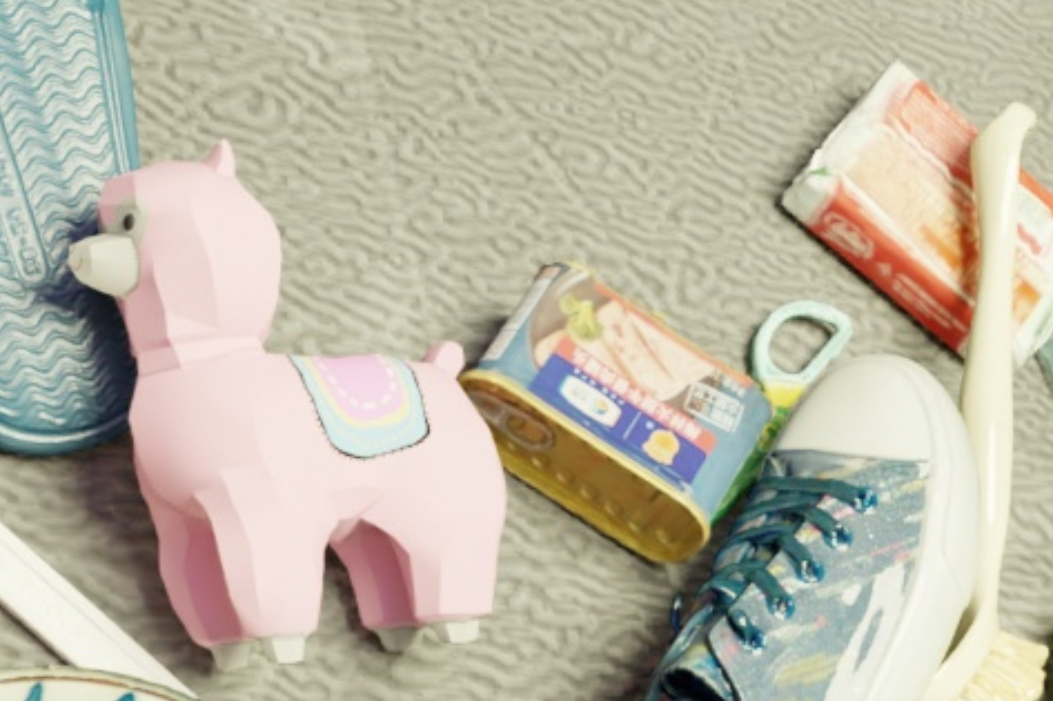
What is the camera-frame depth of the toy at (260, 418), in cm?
63.0
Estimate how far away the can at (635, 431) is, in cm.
70.2
